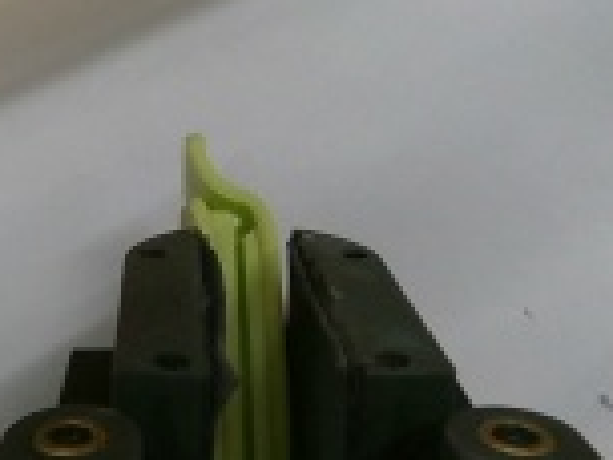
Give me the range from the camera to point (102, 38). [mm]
167 mm.
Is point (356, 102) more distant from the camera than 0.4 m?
No.
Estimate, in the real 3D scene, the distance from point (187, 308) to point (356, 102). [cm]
9 cm.
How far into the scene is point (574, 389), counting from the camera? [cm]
14 cm.
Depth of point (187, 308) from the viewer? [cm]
9 cm.
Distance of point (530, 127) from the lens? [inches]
7 in.
